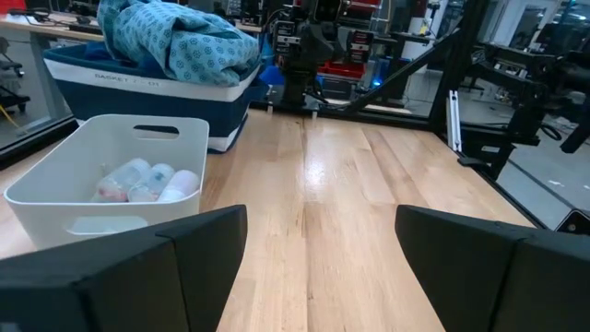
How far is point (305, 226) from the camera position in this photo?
355 mm

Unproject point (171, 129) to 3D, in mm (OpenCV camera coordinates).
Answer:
(-166, -51, 390)

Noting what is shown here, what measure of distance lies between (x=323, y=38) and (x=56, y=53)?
1.333 ft

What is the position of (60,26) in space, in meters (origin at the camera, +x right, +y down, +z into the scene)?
(-1.499, -0.899, 1.865)

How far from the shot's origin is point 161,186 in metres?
0.350

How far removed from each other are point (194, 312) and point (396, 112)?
79.1 cm

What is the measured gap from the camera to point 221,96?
43.6cm

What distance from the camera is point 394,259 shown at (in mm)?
322

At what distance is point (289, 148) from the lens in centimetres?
54.6

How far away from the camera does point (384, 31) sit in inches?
138.12

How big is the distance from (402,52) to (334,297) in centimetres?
378.9

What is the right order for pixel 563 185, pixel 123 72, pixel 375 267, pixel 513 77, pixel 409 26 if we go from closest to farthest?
pixel 375 267 < pixel 123 72 < pixel 513 77 < pixel 563 185 < pixel 409 26

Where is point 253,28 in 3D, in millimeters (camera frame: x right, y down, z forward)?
(-493, -1591, 3366)

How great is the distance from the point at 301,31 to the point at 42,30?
2.105 m

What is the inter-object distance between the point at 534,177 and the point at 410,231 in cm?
313.4

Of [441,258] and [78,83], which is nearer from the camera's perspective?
[441,258]

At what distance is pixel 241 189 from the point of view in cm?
40.8

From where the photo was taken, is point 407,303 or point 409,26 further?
point 409,26

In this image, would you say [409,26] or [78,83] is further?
[409,26]

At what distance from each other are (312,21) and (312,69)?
15.7 centimetres

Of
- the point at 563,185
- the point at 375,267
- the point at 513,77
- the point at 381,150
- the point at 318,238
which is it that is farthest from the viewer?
the point at 563,185

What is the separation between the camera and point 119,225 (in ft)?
0.717

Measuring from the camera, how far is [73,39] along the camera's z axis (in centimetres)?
184.4
